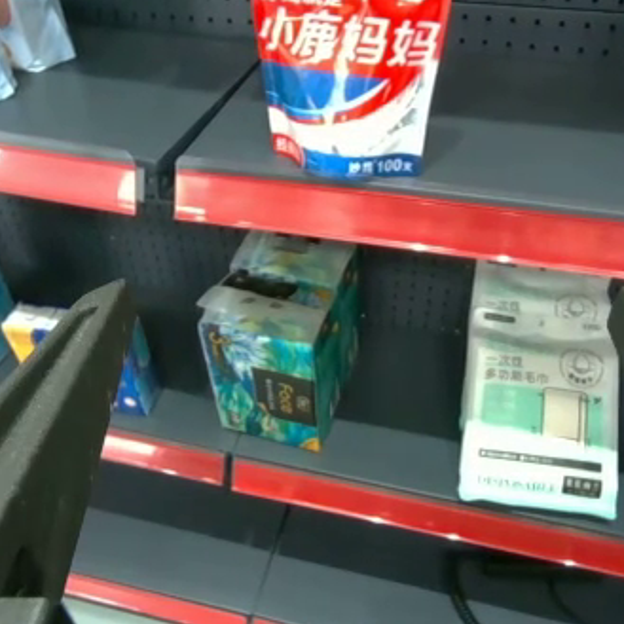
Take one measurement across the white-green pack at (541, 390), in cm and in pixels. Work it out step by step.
Actual size: about 16.8 cm
Endpoints: (466, 385), (617, 396)
Size in pixels = sqrt((617 - 466)^2 + (396 - 385)^2) = 151 px
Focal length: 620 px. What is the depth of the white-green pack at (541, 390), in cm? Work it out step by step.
Distance = focal length * actual size / size in pixels = 620 * 16.8 / 151 = 69.0 cm
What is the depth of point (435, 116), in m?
0.546
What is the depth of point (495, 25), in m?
0.613
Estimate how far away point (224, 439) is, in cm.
73.7
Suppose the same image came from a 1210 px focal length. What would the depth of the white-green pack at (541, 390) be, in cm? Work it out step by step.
Distance = focal length * actual size / size in pixels = 1210 * 16.8 / 151 = 134.6 cm
